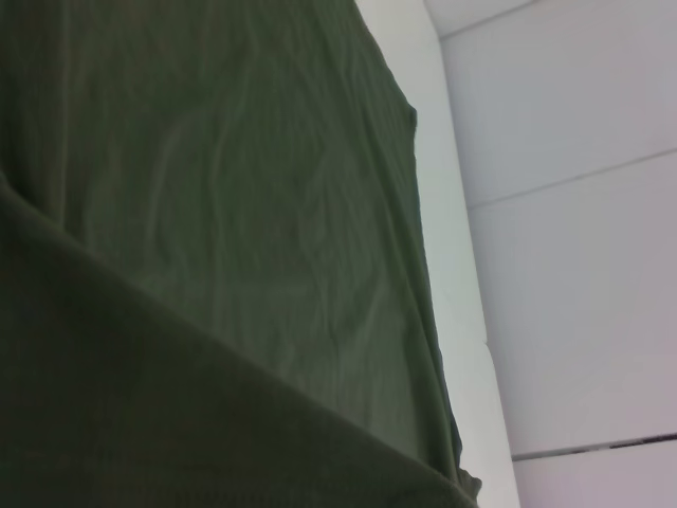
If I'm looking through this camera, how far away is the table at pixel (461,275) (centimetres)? 80.9 centimeters or so.
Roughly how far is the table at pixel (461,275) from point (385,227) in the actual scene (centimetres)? Close to 31.4 centimeters.
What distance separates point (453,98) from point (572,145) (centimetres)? About 21.7 centimeters, straight-line.
